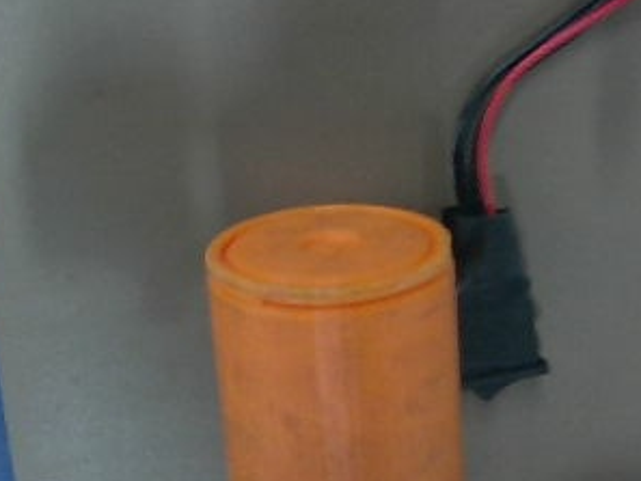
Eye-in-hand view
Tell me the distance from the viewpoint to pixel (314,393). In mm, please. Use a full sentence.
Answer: From where the picture was taken, pixel (314,393) is about 174 millimeters away.
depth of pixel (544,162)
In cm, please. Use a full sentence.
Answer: The range from the camera to pixel (544,162) is 20.9 centimeters.
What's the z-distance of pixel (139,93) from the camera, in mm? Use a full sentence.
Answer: The camera sees pixel (139,93) at a depth of 195 millimeters.
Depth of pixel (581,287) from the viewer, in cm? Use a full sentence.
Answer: From the viewpoint of this photo, pixel (581,287) is 21.9 centimeters away.
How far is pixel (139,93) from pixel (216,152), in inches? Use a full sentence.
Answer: Measured in 3D, the distance from pixel (139,93) to pixel (216,152) is 0.8 inches.
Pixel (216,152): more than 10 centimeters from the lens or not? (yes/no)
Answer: Yes
